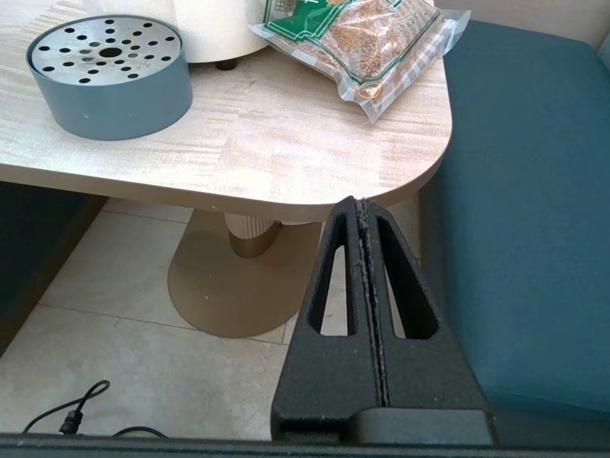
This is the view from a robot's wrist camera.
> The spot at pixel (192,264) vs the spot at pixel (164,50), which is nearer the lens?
The spot at pixel (164,50).
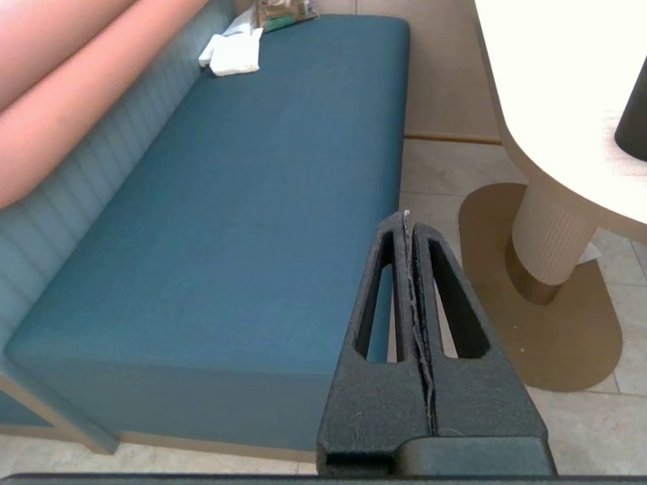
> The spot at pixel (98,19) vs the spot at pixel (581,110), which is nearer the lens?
The spot at pixel (581,110).
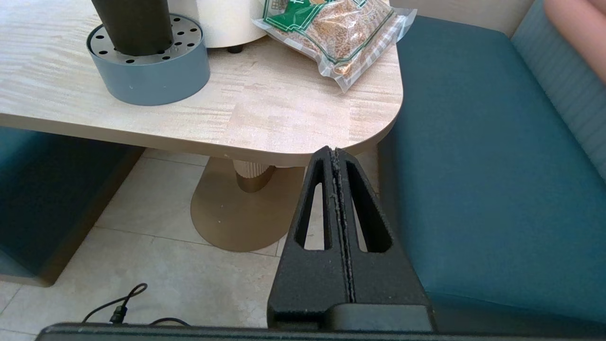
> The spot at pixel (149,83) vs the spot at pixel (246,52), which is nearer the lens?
The spot at pixel (149,83).
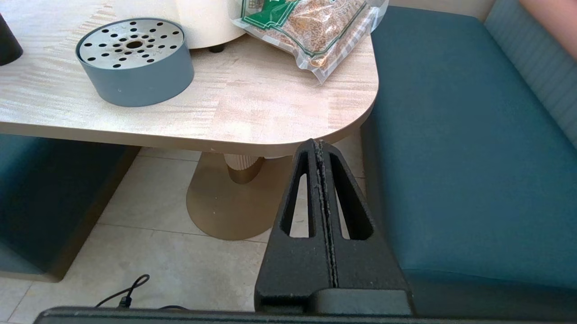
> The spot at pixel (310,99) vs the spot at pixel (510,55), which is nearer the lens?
The spot at pixel (310,99).
